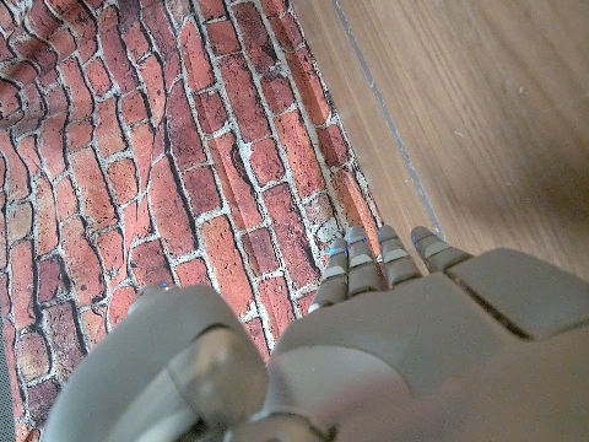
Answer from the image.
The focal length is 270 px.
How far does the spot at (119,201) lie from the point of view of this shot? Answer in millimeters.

That's 654 millimeters.

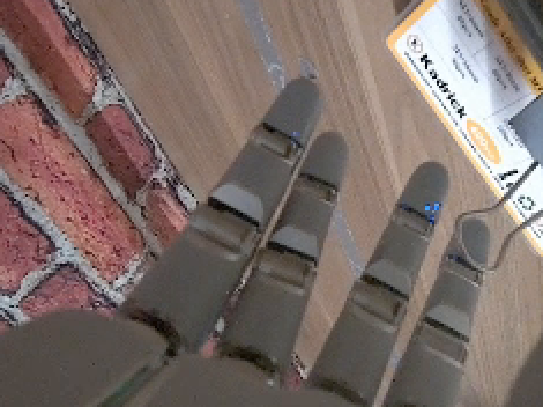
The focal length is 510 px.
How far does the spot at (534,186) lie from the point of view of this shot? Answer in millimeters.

That's 215 millimeters.

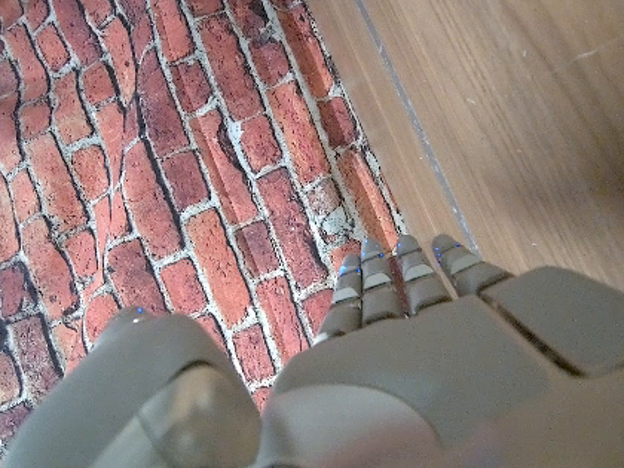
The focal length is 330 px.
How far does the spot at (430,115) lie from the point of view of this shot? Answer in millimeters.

That's 252 millimeters.

